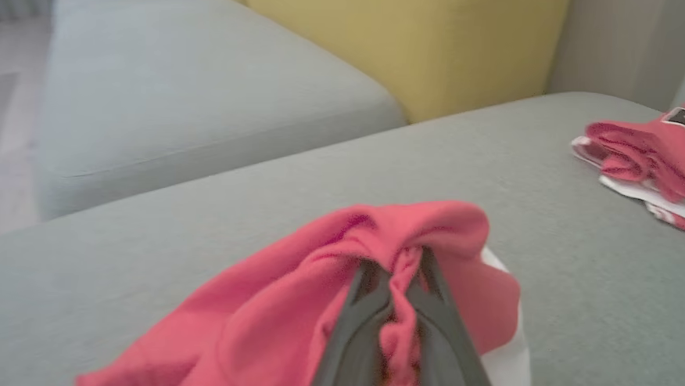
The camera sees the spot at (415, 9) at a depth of twenty-six inches.
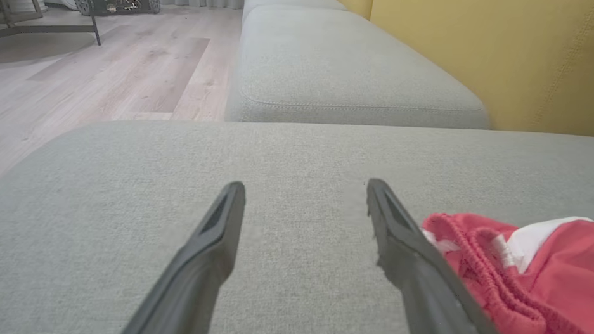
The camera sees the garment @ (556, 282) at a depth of seven inches.
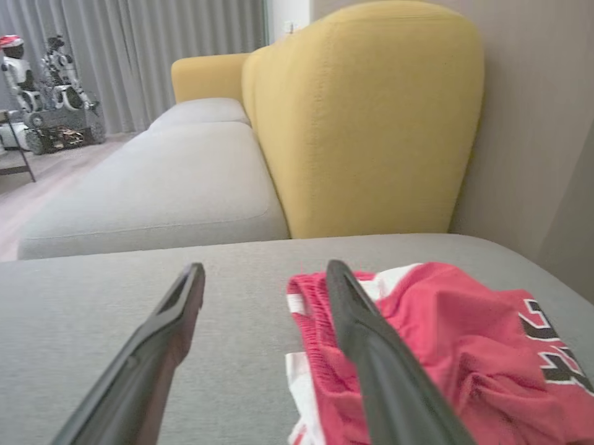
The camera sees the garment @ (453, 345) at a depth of seven inches.
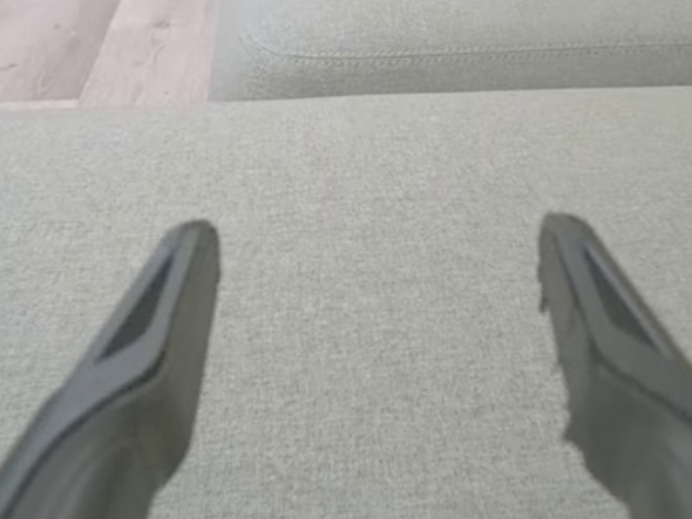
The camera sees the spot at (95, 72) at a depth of fifty-five inches.
